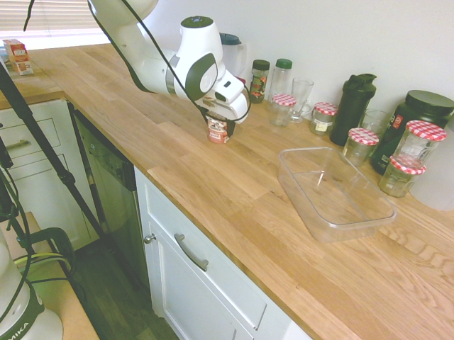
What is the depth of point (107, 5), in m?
0.373
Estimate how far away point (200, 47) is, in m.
0.563
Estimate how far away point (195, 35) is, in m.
0.557
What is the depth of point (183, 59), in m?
0.553
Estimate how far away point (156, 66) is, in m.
0.569
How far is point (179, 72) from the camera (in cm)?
55.0
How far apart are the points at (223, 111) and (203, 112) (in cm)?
10.9
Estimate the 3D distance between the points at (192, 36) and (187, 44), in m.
0.018
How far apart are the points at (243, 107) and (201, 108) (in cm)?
16.0
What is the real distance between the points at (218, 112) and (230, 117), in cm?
4.1
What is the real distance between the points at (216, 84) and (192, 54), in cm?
12.1
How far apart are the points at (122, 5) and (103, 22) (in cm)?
9.4
